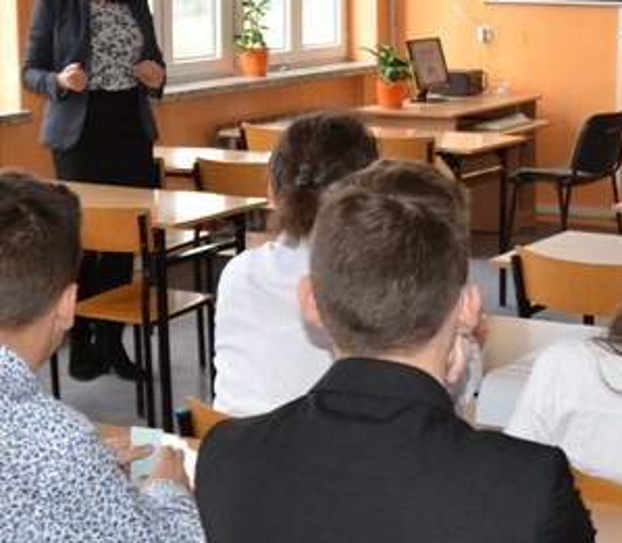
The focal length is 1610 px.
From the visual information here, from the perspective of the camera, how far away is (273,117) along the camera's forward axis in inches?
348

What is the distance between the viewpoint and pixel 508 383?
3081 mm

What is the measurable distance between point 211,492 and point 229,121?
22.1ft

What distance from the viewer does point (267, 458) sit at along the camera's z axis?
1760mm

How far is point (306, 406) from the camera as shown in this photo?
5.83 ft

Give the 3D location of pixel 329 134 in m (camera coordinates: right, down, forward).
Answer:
(0.04, -0.29, 3.37)

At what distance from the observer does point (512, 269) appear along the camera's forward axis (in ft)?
14.0

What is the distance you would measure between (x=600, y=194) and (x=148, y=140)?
421 cm

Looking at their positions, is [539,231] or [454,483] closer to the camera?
[454,483]

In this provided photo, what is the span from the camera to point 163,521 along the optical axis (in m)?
2.05

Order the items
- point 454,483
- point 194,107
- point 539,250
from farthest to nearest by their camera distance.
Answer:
point 194,107, point 539,250, point 454,483

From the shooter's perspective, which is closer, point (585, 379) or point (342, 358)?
point (342, 358)

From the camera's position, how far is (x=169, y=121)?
26.2 feet

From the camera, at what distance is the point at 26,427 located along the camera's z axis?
196 centimetres

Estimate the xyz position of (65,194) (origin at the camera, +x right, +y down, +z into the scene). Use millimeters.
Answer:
(-368, -116, 2392)

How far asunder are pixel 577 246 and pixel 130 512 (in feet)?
8.84

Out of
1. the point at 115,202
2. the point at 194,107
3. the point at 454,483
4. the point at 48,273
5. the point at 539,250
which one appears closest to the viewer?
the point at 454,483

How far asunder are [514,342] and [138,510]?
5.31ft

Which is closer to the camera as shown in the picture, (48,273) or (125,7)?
(48,273)

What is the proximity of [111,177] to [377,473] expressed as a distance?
13.9ft

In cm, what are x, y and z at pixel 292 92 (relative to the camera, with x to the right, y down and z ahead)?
(-11, -100, 902)

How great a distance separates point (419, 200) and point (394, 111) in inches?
270

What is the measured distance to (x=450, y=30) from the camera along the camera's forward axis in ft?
32.1
